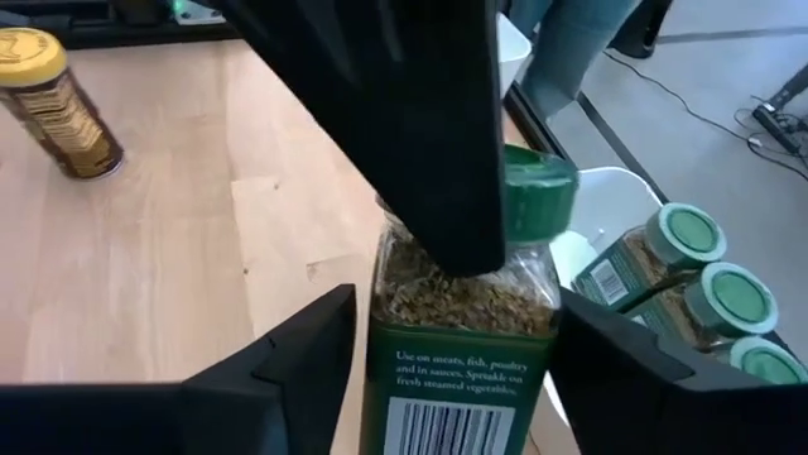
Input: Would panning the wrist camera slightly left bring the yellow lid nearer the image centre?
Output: Yes.
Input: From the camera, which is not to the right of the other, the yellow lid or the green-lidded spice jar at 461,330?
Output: The yellow lid.
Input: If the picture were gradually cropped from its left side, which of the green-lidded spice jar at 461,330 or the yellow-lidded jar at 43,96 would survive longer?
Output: The green-lidded spice jar.
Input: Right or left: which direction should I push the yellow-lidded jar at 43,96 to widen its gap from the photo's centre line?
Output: Left.
